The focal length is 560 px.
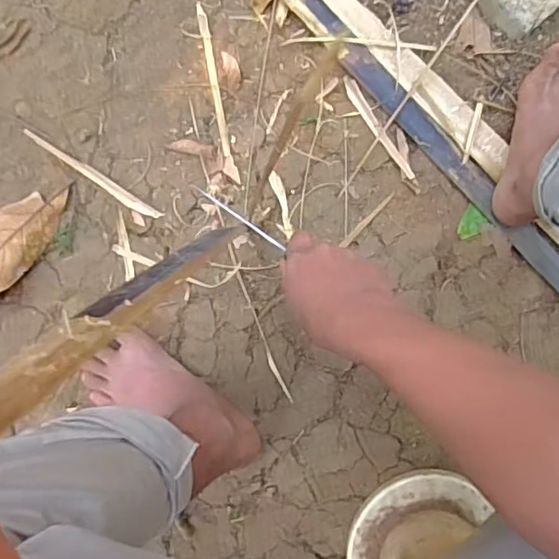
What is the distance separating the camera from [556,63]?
1.968 ft

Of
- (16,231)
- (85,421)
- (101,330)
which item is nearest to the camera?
(101,330)

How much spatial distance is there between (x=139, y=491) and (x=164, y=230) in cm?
32.2

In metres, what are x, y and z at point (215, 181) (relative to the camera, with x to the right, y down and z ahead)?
(-0.077, -0.122, 0.688)

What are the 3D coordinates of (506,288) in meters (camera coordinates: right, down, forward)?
(0.284, 0.011, 0.673)

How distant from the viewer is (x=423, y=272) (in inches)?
26.77

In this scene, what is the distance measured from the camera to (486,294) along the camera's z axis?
67.7 centimetres

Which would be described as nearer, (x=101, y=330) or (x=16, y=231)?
(x=101, y=330)

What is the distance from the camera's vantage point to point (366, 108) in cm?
66.9

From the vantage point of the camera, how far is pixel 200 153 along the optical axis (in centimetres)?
69.2

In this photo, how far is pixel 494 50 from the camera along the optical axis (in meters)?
0.65

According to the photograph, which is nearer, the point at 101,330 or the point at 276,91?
the point at 101,330

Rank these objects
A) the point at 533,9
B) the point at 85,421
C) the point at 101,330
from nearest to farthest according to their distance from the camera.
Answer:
the point at 101,330, the point at 85,421, the point at 533,9

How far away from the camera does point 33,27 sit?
2.369 feet

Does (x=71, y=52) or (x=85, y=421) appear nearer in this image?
(x=85, y=421)

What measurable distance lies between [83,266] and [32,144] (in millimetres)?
167

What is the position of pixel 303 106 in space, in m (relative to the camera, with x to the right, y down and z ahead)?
(0.030, -0.219, 0.682)

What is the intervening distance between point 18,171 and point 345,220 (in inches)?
16.20

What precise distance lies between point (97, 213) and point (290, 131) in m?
0.26

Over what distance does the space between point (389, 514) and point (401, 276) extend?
276 millimetres

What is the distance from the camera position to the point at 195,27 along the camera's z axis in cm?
70.0

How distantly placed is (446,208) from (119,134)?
421 millimetres

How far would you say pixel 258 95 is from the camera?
68.9cm
